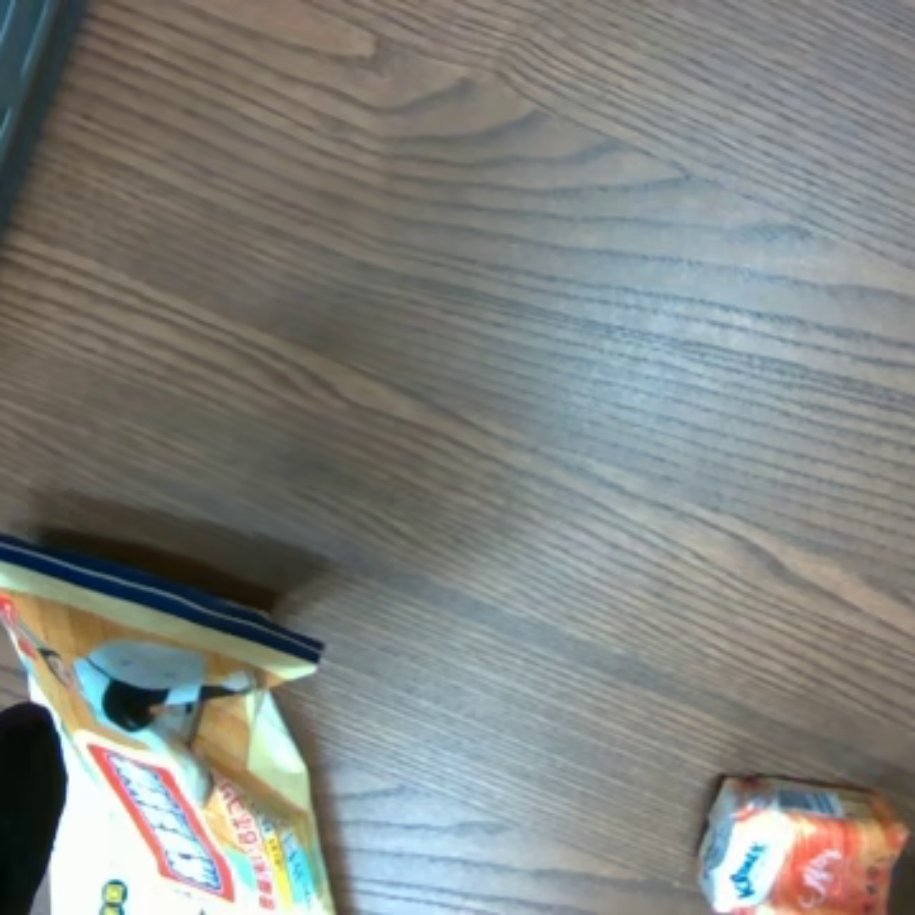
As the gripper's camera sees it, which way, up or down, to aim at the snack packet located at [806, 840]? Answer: down
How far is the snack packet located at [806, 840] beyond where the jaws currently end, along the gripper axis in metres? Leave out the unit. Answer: 0.164
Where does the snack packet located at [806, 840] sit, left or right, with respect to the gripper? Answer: right
